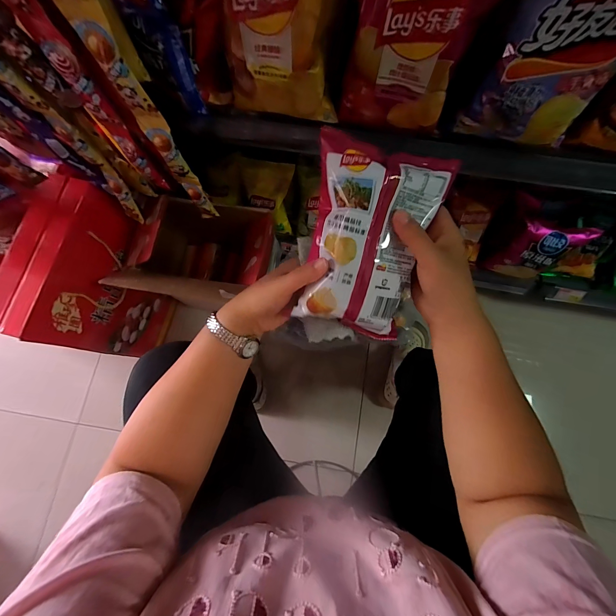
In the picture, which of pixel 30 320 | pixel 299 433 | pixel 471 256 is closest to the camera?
pixel 30 320

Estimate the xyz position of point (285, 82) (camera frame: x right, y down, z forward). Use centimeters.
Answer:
(-2.9, -29.1, 38.3)

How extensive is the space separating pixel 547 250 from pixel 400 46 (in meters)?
0.557

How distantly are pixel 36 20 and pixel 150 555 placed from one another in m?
0.486

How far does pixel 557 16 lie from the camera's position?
29.8 centimetres

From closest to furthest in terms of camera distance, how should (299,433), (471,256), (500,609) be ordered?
(500,609) → (471,256) → (299,433)

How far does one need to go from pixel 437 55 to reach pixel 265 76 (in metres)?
0.207

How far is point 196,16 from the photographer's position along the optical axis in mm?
323

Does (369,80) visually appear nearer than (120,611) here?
No

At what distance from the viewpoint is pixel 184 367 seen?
329 mm

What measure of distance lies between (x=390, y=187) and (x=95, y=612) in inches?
14.99

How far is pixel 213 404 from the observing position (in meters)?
0.331

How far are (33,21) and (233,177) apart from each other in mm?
448

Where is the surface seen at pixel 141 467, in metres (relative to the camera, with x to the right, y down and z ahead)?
(-0.169, 0.162, 0.302)

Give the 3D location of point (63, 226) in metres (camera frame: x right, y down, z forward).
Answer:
(-0.440, -0.146, 0.534)

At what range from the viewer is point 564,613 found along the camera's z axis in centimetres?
19.8

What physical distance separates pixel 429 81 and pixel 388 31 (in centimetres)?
7.4

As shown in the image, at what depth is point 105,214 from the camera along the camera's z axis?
1.885 ft

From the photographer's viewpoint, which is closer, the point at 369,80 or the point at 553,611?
the point at 553,611

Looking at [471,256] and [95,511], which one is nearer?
[95,511]

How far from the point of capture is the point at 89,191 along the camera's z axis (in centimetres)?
54.1

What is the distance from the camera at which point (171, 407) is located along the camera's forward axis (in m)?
0.317

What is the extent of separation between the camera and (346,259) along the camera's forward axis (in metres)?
0.282
